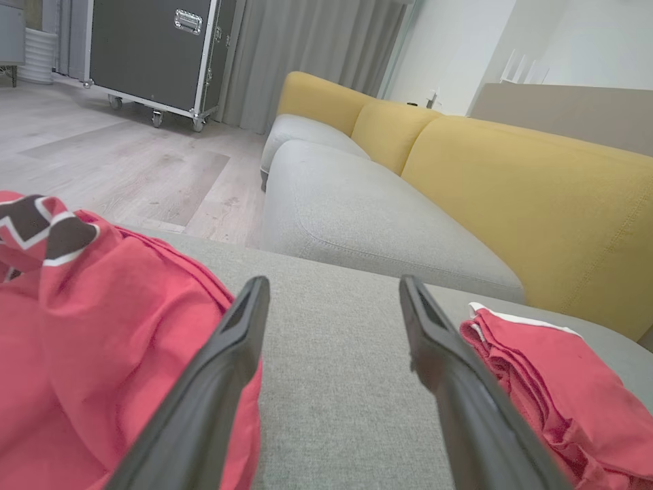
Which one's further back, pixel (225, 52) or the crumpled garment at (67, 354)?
pixel (225, 52)
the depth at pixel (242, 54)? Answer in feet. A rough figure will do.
10
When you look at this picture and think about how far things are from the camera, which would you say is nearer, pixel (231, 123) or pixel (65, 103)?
pixel (65, 103)
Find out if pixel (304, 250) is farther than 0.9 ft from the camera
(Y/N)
Y.
